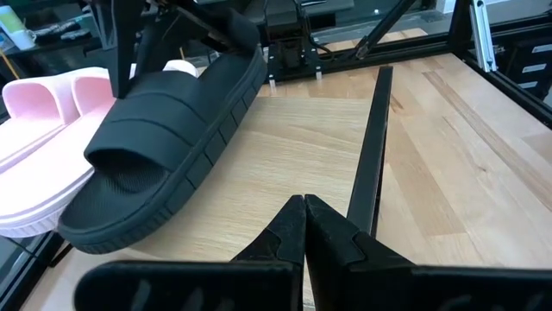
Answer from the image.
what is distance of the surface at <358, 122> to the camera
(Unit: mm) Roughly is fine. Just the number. 249
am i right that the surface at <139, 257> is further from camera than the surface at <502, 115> No
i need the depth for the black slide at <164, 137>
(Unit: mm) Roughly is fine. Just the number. 182
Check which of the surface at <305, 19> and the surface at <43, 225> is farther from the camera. surface at <305, 19>
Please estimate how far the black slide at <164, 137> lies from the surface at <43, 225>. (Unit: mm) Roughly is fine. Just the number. 113
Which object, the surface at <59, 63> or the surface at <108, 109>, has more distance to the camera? surface at <59, 63>
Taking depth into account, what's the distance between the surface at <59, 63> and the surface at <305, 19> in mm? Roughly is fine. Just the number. 2462
